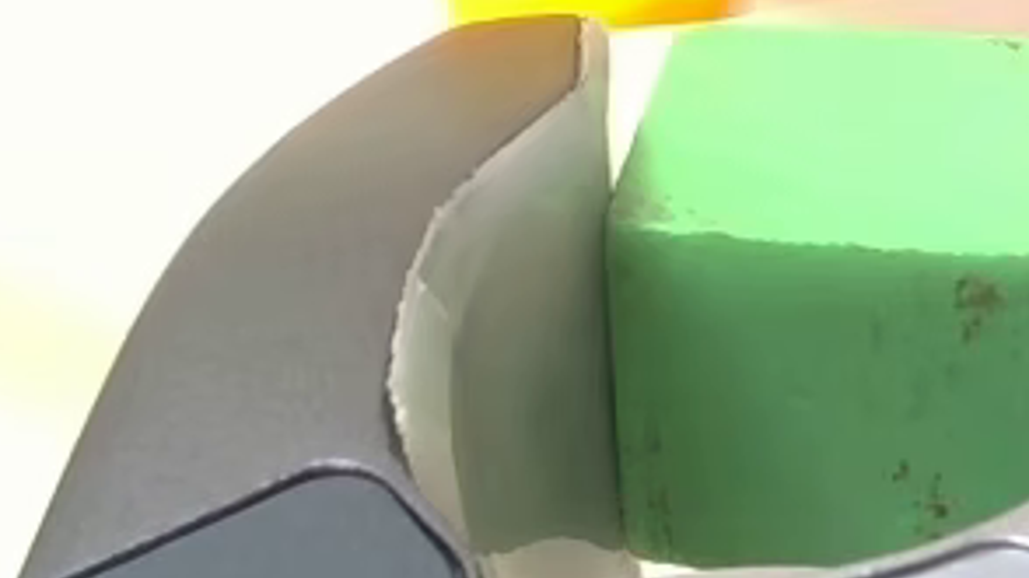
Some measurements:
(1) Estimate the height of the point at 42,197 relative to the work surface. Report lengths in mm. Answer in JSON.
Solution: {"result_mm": 0}
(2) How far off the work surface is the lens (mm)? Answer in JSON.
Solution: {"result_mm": 250}
